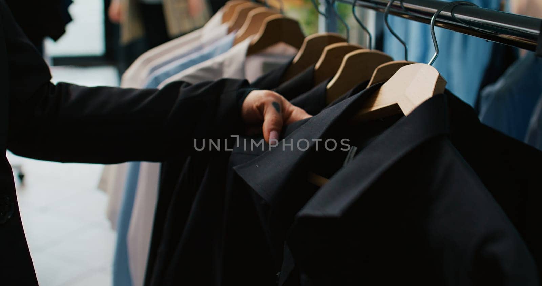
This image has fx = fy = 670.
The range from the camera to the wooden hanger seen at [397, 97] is ninety-three centimetres.
